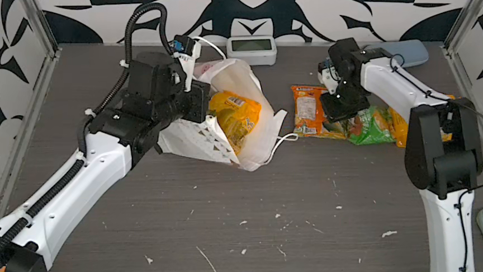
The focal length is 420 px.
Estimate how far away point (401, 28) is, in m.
1.245
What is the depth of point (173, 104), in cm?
69.4
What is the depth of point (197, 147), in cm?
86.9
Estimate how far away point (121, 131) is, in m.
0.586
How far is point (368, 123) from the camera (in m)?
1.034
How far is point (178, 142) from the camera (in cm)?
88.6
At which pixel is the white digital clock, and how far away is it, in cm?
(256, 48), 129.4 cm
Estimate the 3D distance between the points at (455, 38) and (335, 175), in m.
0.595
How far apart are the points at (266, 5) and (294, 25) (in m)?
0.109
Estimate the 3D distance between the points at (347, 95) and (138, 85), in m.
0.470
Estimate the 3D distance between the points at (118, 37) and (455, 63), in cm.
100.9
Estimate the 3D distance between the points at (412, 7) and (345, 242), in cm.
68.5
